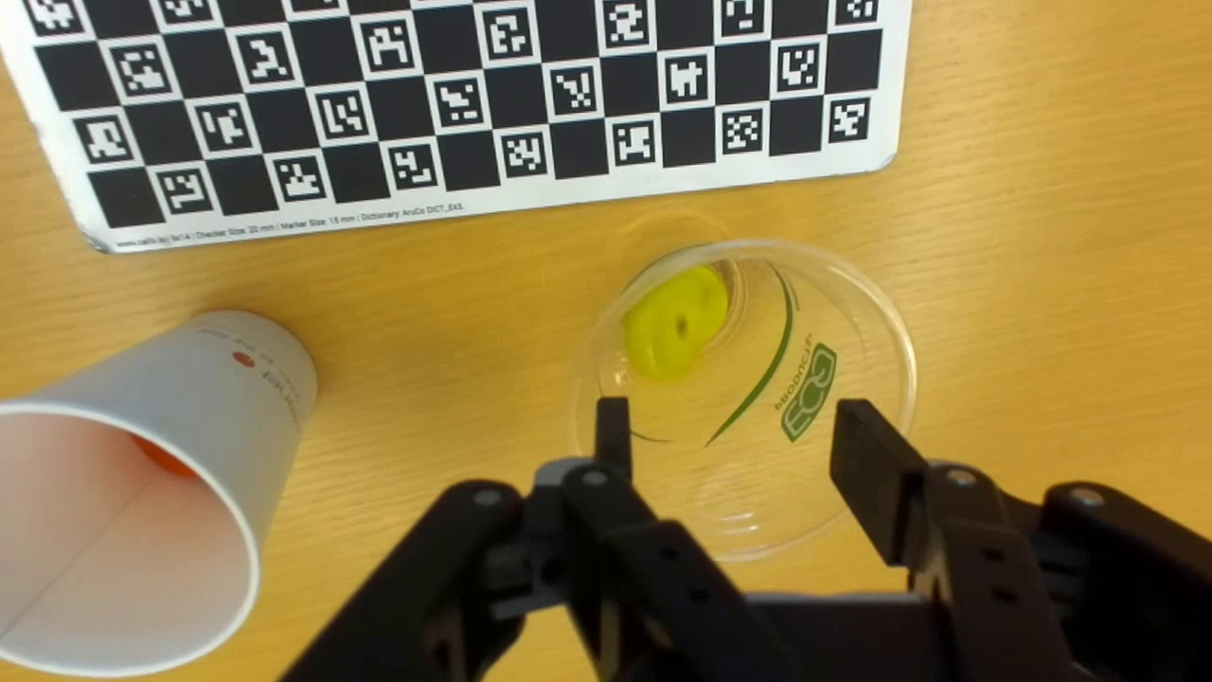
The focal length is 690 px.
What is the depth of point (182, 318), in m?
0.271
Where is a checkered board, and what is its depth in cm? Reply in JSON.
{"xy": [473, 161], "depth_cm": 25.0}
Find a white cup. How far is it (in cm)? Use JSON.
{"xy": [257, 408], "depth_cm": 22.1}
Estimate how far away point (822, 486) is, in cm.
33.0
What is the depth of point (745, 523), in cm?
33.4
